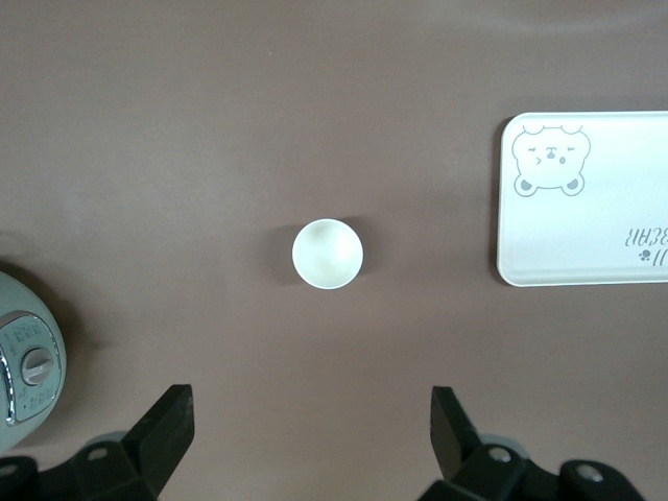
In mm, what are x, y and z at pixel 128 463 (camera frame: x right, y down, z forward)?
(-57, 57, 109)

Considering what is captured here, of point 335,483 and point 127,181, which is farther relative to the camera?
point 335,483

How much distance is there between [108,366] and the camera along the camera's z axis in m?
0.539

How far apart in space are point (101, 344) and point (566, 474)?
0.576 m

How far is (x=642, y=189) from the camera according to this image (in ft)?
1.731

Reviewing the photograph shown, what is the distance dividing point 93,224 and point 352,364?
38.2 cm

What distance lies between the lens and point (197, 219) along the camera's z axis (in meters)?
0.514

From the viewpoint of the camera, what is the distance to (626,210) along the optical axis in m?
0.531

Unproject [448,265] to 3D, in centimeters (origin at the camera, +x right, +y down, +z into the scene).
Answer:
(14.7, 1.4, 53.5)

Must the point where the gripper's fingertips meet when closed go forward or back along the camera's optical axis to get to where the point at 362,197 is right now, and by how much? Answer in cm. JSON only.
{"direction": "forward", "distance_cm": 35.4}

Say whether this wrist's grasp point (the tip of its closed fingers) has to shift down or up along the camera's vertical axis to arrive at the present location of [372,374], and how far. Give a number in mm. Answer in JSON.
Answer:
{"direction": "down", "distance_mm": 101}

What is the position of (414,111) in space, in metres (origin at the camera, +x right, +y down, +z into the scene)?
(0.097, -0.180, 0.505)

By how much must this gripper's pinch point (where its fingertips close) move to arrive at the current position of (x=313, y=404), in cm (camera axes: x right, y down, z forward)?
(-2.2, 14.4, 39.2)

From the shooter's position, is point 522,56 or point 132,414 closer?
point 522,56

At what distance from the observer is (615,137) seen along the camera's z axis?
515 millimetres

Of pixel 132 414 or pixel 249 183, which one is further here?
pixel 132 414

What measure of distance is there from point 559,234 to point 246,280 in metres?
0.416

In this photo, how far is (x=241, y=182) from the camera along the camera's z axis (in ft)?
1.673

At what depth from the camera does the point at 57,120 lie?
19.33 inches

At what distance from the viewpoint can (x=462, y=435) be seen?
11.6 centimetres

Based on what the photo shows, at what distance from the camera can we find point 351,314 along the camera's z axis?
540 mm

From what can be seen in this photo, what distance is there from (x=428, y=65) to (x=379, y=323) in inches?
13.15

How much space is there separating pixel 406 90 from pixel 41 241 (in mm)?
500

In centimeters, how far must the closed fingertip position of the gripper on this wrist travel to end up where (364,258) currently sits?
37.3

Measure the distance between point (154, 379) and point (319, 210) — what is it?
1.046ft
